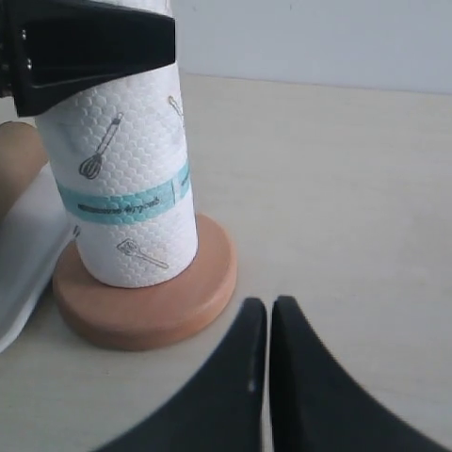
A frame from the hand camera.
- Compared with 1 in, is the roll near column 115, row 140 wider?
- Yes.
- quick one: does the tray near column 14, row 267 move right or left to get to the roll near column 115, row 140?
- Right.
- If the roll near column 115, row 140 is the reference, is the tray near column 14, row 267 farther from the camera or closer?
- Farther.
